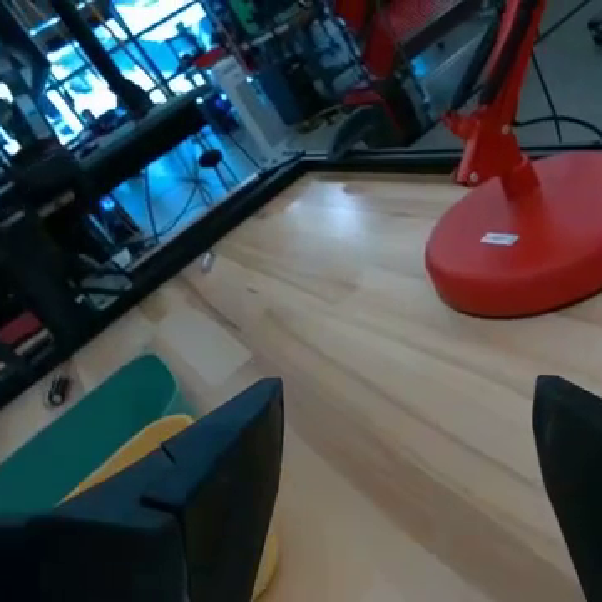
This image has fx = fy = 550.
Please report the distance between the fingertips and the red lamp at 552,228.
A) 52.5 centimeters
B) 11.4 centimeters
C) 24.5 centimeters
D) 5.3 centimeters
C) 24.5 centimeters
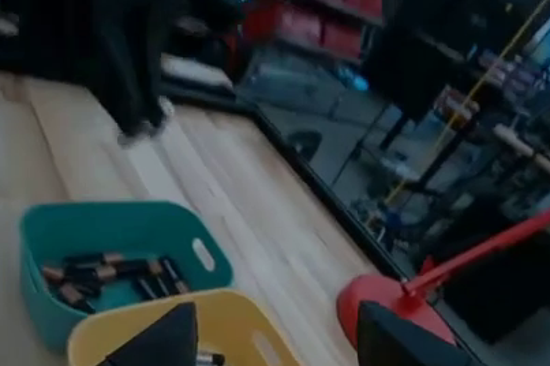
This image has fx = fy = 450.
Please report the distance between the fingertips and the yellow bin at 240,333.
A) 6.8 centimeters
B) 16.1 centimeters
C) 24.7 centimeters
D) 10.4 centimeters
C) 24.7 centimeters
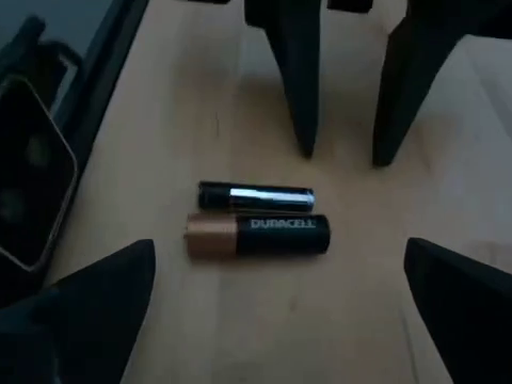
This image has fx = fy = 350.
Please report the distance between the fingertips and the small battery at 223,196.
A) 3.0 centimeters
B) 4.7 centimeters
A) 3.0 centimeters
